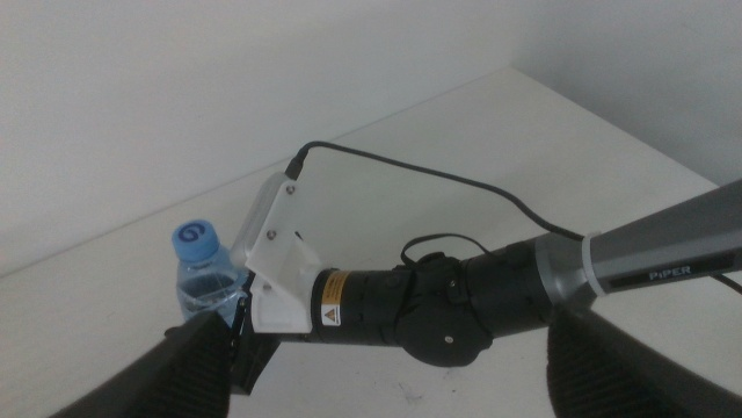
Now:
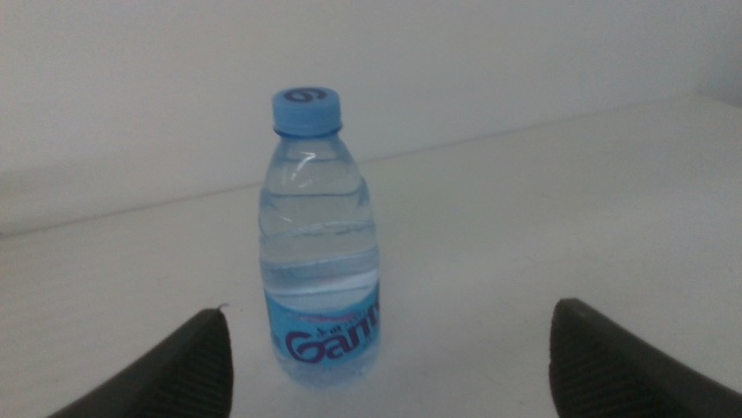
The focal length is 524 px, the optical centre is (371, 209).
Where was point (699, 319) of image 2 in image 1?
hidden
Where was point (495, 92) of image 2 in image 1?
[344, 102]
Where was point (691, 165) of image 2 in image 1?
[488, 150]
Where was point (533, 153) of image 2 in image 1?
[378, 149]
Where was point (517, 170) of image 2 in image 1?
[365, 169]
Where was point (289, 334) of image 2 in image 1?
hidden
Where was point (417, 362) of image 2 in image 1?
[298, 357]
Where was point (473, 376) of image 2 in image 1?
[332, 361]
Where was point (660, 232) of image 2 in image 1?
[456, 221]
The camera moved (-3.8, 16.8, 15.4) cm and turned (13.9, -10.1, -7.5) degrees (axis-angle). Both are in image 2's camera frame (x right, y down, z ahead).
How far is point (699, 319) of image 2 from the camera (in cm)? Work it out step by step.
Match in image 1: hidden, so can't triangulate
Depth by eye ≈ 34.7 cm
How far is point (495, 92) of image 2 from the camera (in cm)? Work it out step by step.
Match in image 1: (344, 102)
Lens distortion: small
Corrected for the turn = (344, 102) rotated by (-13.9, 10.1, 7.5) degrees = (442, 234)
Parallax in y = 234 - 92 = 142 px
Pixels from centre = 234 - 209 = 25 px
Depth = (focal length × move down - pixels from centre × move ahead) / parallax = (524 × 16.8 - 25 × 15.4) / 142 = (8803.2 - 385) / 142 = 8418.2 / 142 = 59.3 cm
